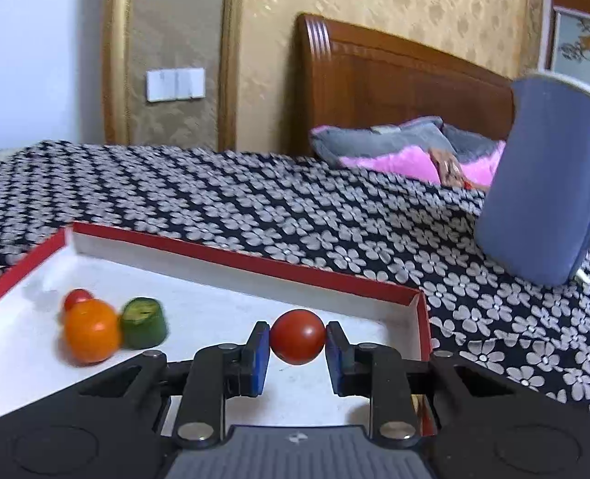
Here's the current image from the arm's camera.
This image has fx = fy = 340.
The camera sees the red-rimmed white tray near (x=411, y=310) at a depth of 0.238 meters.
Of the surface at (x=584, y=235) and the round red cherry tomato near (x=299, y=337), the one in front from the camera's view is the round red cherry tomato near (x=299, y=337).
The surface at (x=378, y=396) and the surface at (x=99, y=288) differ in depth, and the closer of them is the surface at (x=378, y=396).
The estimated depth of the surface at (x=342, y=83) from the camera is 1.127 meters.
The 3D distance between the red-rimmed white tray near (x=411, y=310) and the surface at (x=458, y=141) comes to 1.430 meters.
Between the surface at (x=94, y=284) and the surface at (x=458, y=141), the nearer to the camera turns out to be the surface at (x=94, y=284).
